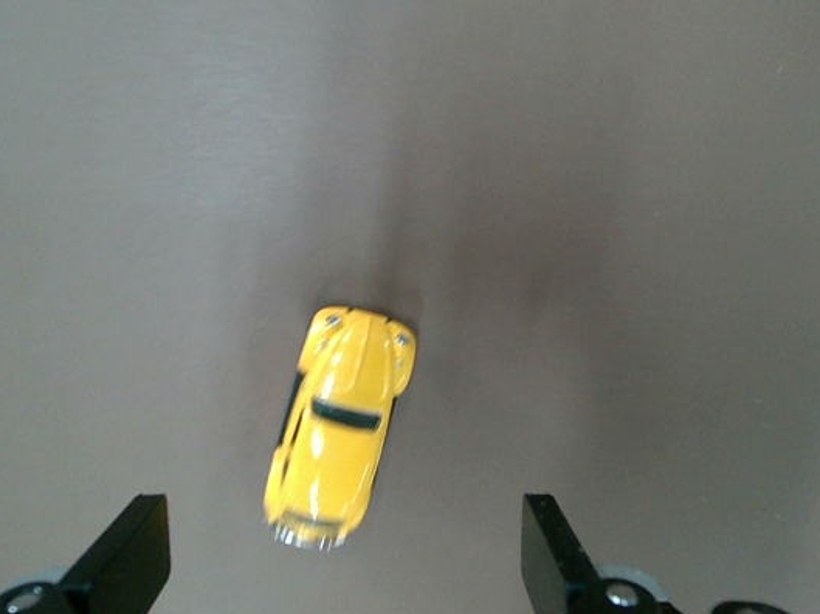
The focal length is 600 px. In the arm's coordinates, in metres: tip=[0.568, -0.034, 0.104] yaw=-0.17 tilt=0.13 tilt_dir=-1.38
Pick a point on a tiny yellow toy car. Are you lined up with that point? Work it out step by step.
Tiny yellow toy car: at (357, 354)
Going straight down, the gripper lands at: (349, 390)
Gap right in the image ≈ 0.004 m
Gap up in the image ≈ 0.014 m
Image right, in the arm's axes = (cos(yaw), sin(yaw)) = (cos(-0.17), sin(-0.17)) = (0.986, -0.169)
Image up, in the arm's axes = (-sin(yaw), cos(yaw)) = (0.169, 0.986)
Move = gap right · image right + gap up · image up = 0.004 · (0.986, -0.169) + 0.014 · (0.169, 0.986) = (0.006, 0.013) m
Goal = tip + move = (0.568, -0.034) + (0.006, 0.013) = (0.574, -0.021) m
Distance to move = √(0.006² + 0.013²) = 0.014 m
Lined up (within 0.02 m)? 0.014 < 0.02, so yes
